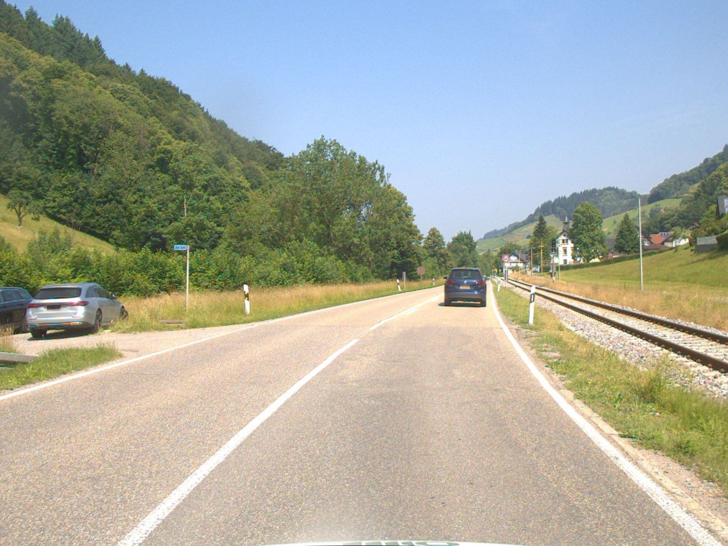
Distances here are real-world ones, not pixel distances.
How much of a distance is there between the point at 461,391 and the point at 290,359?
4.68 meters

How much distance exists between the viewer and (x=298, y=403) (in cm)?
873

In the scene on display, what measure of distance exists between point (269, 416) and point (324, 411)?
67 centimetres

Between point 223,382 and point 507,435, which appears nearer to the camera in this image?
point 507,435

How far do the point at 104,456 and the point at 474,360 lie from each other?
8140 millimetres

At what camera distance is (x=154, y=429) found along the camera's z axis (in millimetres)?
7301

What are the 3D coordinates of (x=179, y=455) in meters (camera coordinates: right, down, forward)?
(-1.61, 1.51, 6.40)

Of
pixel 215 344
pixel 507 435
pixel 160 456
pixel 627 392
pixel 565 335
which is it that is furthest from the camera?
pixel 565 335

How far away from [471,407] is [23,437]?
15.7ft

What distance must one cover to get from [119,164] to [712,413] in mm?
69304

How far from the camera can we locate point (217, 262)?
59.3 metres

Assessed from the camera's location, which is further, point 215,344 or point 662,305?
point 662,305

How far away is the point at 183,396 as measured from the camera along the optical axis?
927 cm

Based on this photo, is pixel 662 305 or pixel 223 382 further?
pixel 662 305

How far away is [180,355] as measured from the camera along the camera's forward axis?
13887 mm

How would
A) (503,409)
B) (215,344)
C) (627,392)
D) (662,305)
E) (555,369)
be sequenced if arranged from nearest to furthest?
(503,409) → (627,392) → (555,369) → (215,344) → (662,305)

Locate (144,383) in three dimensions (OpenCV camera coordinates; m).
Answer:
(-3.12, 1.50, 10.46)

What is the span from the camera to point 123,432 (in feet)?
23.5

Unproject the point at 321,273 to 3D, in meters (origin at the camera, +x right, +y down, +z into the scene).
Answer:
(-4.28, 0.06, 74.80)

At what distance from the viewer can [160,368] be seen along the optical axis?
12.1 metres

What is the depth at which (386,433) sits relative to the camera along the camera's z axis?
7228 mm

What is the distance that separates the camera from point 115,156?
72.5 m

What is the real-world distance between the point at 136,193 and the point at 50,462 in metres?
71.4
